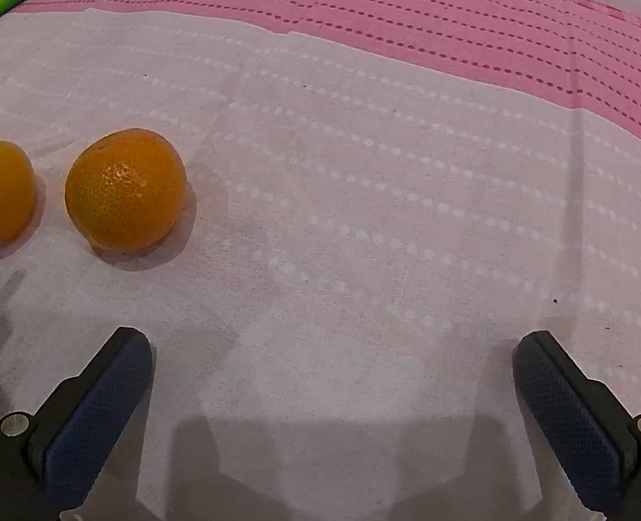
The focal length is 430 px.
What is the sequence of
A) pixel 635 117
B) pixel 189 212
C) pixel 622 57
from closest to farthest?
pixel 189 212
pixel 635 117
pixel 622 57

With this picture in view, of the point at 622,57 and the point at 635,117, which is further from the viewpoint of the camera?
the point at 622,57

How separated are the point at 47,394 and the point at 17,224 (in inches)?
2.44

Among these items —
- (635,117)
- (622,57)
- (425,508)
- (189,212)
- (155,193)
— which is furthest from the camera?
(622,57)

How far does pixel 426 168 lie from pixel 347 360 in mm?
74

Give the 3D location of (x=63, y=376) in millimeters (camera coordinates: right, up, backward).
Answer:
(-76, -37, -109)

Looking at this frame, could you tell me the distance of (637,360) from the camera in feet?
0.352

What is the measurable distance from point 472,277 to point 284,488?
0.262ft

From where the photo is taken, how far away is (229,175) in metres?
0.146

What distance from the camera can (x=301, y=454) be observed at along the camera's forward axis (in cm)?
10.1

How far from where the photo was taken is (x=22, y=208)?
0.126 m

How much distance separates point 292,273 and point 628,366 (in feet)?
0.359

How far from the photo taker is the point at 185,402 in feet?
0.354

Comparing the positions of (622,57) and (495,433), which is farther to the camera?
(622,57)

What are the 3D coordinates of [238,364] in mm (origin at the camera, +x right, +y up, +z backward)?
(-22, -29, -114)

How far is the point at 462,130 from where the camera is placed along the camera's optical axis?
156mm

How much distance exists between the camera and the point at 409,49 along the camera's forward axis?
0.602 ft

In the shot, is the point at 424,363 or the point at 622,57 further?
the point at 622,57

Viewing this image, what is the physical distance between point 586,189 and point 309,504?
5.58 inches

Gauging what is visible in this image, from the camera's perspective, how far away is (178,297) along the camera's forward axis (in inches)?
4.85

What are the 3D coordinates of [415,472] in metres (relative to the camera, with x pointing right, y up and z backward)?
(0.023, -0.054, -0.098)

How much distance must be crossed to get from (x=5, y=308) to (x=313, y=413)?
0.355 feet

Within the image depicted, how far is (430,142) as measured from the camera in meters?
0.152
